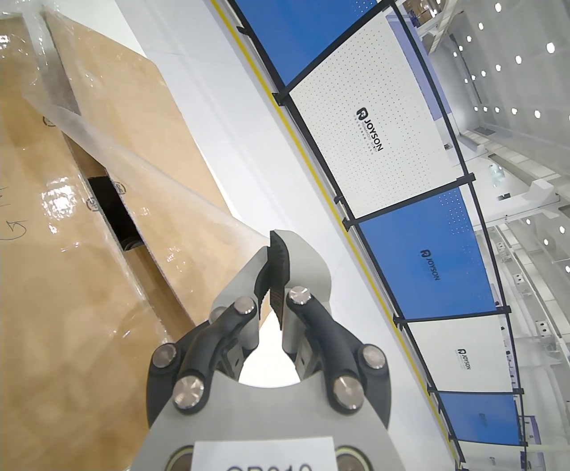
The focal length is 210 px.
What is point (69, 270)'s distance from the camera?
0.416 ft

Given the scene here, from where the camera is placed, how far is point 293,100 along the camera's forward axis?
2069 millimetres

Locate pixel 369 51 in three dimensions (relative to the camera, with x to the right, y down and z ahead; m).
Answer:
(0.716, -1.499, 1.641)

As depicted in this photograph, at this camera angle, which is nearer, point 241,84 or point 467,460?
point 241,84

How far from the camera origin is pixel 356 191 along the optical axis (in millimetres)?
2238

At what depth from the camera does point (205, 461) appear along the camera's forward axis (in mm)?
48

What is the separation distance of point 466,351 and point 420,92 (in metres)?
2.886

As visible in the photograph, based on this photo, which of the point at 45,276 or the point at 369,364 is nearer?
the point at 369,364

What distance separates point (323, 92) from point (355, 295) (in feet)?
6.338

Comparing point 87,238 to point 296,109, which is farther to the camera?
point 296,109

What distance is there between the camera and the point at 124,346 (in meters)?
0.135

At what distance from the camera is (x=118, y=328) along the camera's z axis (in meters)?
0.136

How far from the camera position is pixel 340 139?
206.7 cm

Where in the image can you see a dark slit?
[111, 209]

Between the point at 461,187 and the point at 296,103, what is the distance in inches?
66.39

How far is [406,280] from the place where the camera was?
8.015ft

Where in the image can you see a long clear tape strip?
(147, 178)

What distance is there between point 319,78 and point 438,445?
15.006ft

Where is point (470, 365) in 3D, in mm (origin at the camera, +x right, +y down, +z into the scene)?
(2339, 1568, 2548)
